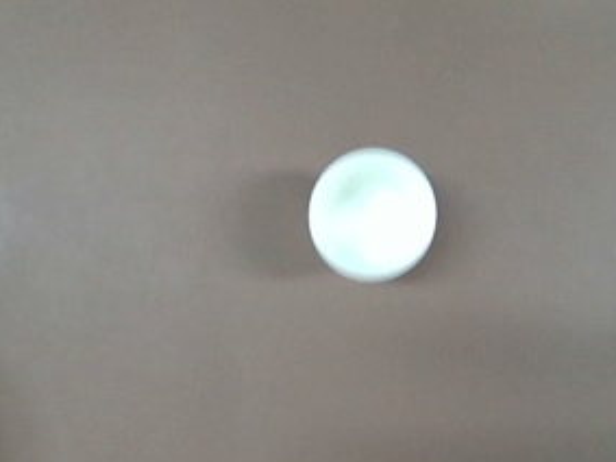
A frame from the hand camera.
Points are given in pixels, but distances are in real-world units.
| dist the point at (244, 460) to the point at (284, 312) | 110 millimeters |
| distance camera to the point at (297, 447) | 591 millimeters |
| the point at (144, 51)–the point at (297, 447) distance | 300 millimeters |
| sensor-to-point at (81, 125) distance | 600 millimeters |
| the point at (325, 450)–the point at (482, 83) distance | 282 millimeters |
